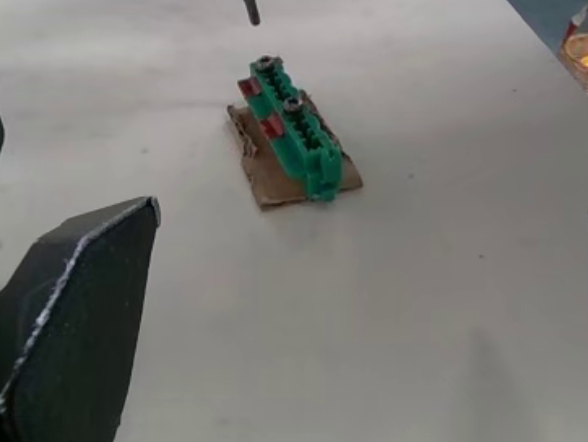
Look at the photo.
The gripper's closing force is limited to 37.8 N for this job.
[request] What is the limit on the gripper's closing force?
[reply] The closing force is limited to 37.8 N.
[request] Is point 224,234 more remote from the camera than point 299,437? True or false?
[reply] True
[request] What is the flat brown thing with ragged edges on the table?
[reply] It looks like a torn piece of cardboard.
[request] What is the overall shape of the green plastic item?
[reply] It is a long, narrow block with slots along its top.
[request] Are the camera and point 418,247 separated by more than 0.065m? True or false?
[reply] True
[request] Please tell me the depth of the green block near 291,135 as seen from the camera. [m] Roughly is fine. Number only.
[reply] 0.16
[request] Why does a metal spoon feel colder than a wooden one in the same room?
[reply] Metal conducts heat away from your hand faster than wood does.
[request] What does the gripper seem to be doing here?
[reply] It seems to be approaching the item on the table, perhaps to pick it up or work on it.
